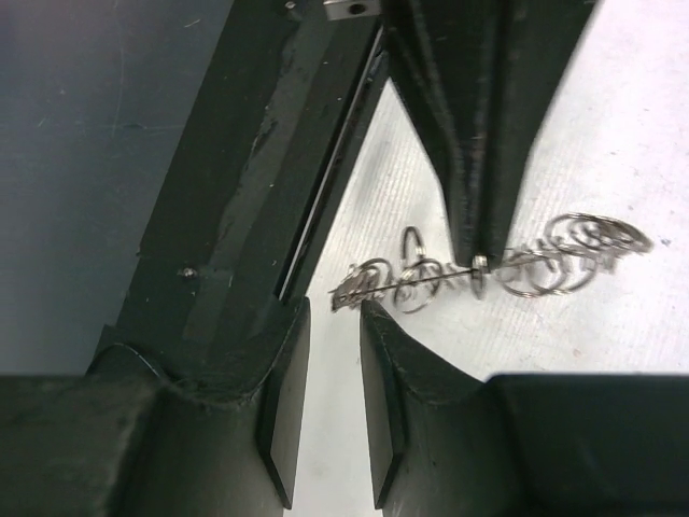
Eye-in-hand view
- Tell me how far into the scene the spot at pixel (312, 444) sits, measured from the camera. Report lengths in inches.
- 12.4in
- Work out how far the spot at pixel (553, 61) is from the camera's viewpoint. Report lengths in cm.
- 9.2cm
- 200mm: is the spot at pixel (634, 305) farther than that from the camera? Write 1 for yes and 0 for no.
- 1
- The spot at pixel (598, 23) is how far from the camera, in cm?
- 30.3cm
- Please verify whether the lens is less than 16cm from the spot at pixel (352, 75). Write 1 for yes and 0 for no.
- 0
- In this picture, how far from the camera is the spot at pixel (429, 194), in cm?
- 31.8cm
